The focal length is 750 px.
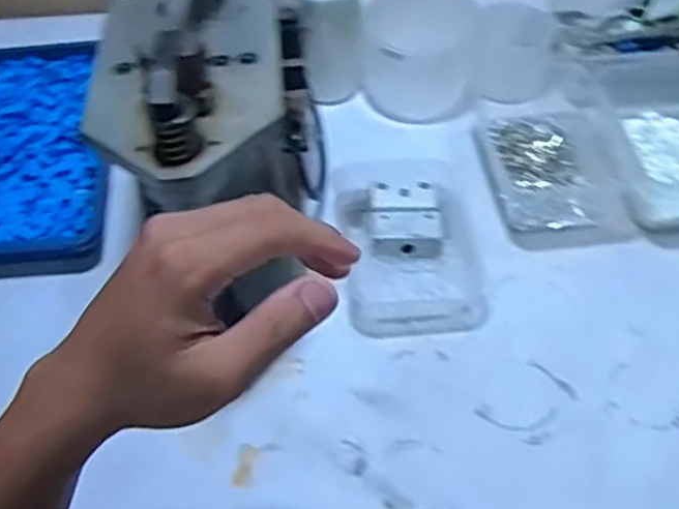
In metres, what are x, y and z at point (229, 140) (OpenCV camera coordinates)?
(-0.070, -0.073, 0.467)

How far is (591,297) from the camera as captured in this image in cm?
66.4

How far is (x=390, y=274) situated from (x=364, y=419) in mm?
140

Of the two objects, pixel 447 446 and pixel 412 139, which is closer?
pixel 447 446

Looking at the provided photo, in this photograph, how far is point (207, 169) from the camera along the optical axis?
460 mm

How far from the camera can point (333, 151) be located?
724 millimetres

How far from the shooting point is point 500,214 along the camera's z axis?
71.0 centimetres

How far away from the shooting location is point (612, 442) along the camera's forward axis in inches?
22.66

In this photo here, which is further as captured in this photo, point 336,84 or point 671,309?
point 336,84

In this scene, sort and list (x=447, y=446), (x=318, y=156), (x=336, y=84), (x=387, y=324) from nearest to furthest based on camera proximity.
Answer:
(x=447, y=446)
(x=387, y=324)
(x=318, y=156)
(x=336, y=84)

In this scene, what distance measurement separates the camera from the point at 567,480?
55.6 cm

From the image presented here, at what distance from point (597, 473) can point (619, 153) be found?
33.3 centimetres

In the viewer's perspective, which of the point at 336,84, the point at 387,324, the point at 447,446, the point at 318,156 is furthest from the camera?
the point at 336,84

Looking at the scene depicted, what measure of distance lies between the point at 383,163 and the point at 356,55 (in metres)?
0.144

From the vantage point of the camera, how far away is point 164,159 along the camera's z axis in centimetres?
45.6

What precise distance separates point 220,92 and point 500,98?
405 millimetres

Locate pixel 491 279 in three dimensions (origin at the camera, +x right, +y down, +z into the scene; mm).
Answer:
(131, 21, 669)

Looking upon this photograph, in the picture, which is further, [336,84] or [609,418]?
[336,84]

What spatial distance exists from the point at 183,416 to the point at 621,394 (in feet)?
1.326

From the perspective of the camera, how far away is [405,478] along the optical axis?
0.556 meters

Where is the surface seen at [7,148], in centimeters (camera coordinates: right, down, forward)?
(-34.9, -11.2, 75.9)

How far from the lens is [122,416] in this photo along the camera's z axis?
0.314m

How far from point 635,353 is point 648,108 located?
0.945 ft
